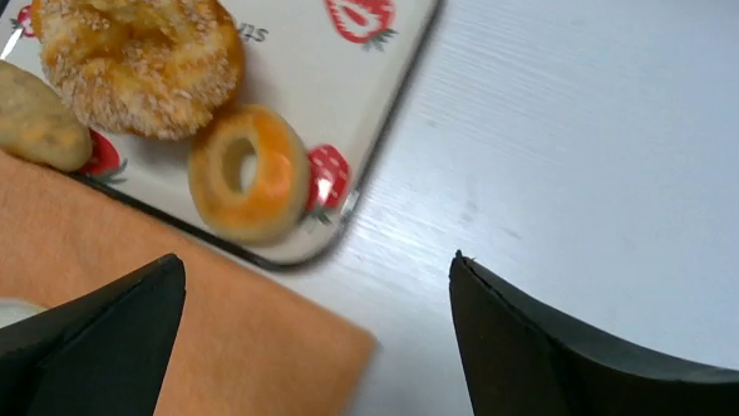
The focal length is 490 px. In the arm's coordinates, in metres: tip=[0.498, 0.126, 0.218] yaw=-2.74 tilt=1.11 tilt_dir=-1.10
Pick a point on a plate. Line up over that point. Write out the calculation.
Plate: at (333, 3)
Going straight down, the gripper lands at: (370, 299)
Error right in the image ≈ -0.025 m
Error up in the image ≈ 0.228 m
Image right, in the arm's axes = (cos(yaw), sin(yaw)) = (cos(-2.74), sin(-2.74)) = (-0.920, -0.391)
Image up, in the arm's axes = (-sin(yaw), cos(yaw)) = (0.391, -0.920)
Move = error right × image right + error up × image up = -0.025 × (-0.920, -0.391) + 0.228 × (0.391, -0.920) = (0.112, -0.200) m
Goal = tip + move = (0.498, 0.126) + (0.112, -0.200) = (0.610, -0.074) m
Length of the move = √(0.112² + (-0.200)²) = 0.229 m
Lined up before the move (within 0.02 m)? 0.229 ≥ 0.02, so no
